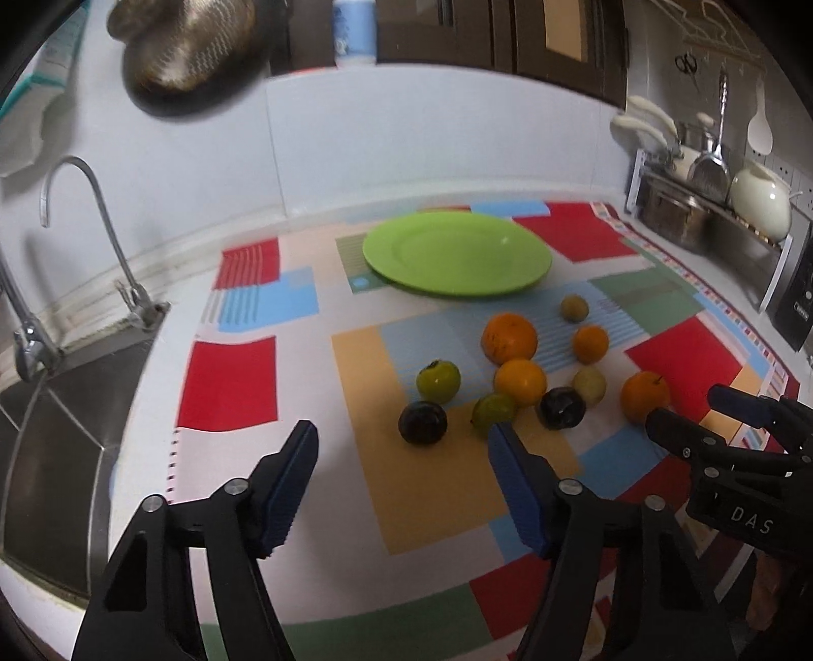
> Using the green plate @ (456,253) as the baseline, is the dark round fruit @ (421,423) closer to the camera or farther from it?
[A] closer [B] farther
A
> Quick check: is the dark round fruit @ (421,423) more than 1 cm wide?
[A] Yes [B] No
A
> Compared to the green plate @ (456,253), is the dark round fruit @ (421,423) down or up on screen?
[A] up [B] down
B
